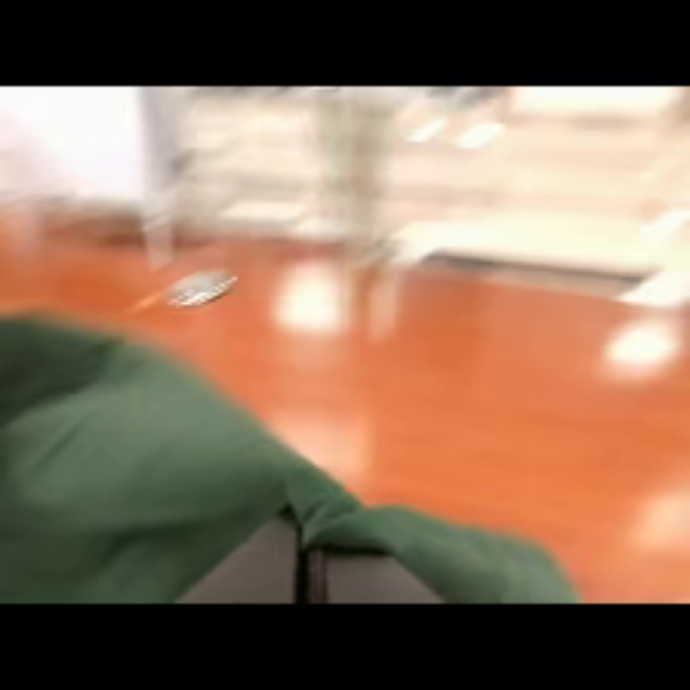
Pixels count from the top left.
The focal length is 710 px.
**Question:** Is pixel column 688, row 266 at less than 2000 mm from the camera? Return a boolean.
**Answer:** true

